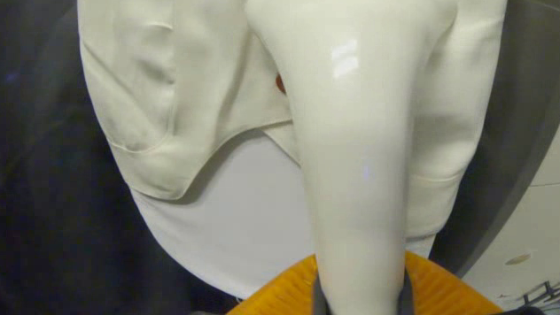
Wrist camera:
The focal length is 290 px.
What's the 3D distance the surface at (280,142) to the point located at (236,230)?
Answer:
13.4 centimetres or so.
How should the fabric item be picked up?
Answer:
Pinch a loose edge of the cloth gently and lift slowly so it does not snag or crease.
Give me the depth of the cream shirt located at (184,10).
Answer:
That's 16.5 centimetres.
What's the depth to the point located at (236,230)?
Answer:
About 28.1 centimetres from the camera.
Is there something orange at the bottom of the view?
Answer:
Yes, part of an orange object shows at the bottom edge.
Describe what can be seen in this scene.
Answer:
A cream fabric item with a curved hem lies over a smooth, pale rounded shape, with dark areas on both sides. A glossy white tapered object covers much of the middle, and part of something orange shows at the bottom.
